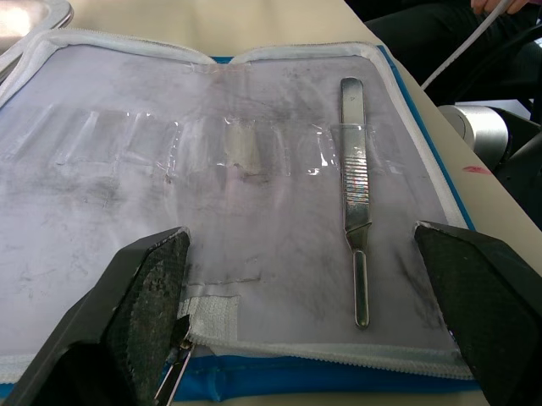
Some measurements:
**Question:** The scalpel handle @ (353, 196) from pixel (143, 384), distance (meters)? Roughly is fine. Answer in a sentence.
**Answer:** The actual distance between the scalpel handle @ (353, 196) and pixel (143, 384) is close to 0.08m.

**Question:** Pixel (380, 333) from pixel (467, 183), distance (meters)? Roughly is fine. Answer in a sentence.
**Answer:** The actual distance between pixel (380, 333) and pixel (467, 183) is close to 0.06m.

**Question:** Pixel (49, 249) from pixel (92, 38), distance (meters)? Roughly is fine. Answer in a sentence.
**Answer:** The actual distance between pixel (49, 249) and pixel (92, 38) is close to 0.13m.

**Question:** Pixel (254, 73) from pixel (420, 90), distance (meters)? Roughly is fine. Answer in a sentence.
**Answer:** The actual distance between pixel (254, 73) and pixel (420, 90) is close to 0.08m.

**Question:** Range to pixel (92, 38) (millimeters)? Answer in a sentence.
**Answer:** The camera is separated from pixel (92, 38) by 171mm.

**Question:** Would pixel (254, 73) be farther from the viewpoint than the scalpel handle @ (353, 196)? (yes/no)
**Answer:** yes

